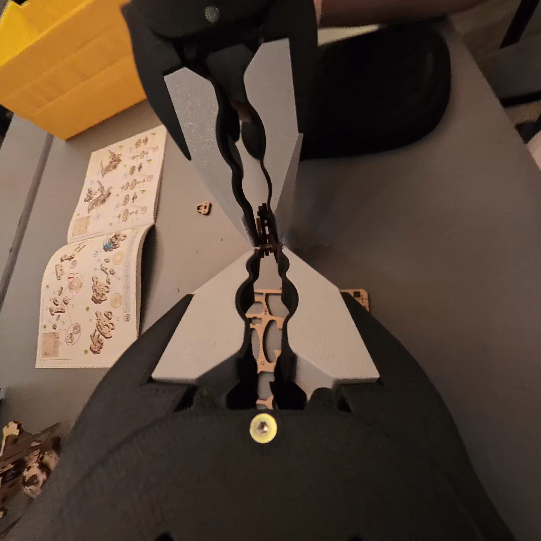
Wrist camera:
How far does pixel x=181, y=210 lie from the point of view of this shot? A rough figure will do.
Seen from the camera, pixel x=181, y=210 lies at a depth of 0.25 metres.
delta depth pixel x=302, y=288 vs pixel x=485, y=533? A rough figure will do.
Pixel x=302, y=288 is farther from the camera than pixel x=485, y=533 by 0.06 metres.
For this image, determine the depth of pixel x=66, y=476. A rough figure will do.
The scene depth at pixel x=66, y=476 is 0.05 metres.
